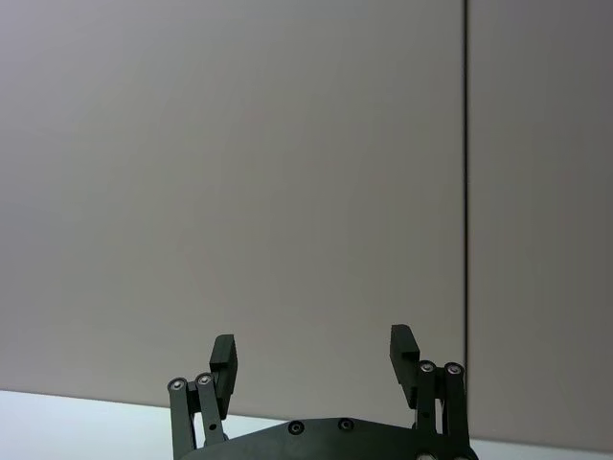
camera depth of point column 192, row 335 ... 46.4cm
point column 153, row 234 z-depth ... 43.5cm
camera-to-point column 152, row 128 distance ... 39.7cm
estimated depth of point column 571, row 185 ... 30.8cm
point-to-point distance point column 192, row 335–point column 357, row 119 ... 32.2cm
